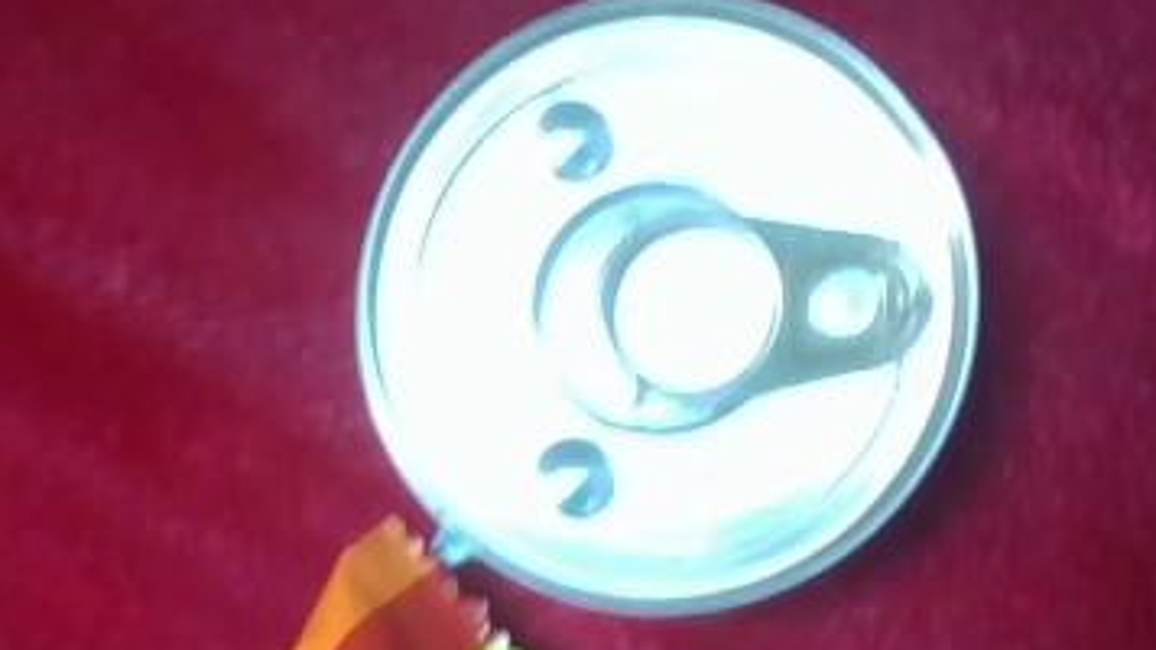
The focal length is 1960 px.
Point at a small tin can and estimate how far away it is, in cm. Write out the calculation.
Position in the image: (673, 274)
Edge pixels: (358, 302), (975, 302)
Size in the image = 975 - 358 = 617 px
Real size ~ 6.6 cm
Depth = focal length * real size / size in the image = 1960 * 6.6 / 617 = 21.0 cm
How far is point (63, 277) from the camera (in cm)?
25.0
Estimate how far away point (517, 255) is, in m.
0.216
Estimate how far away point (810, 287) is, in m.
0.213
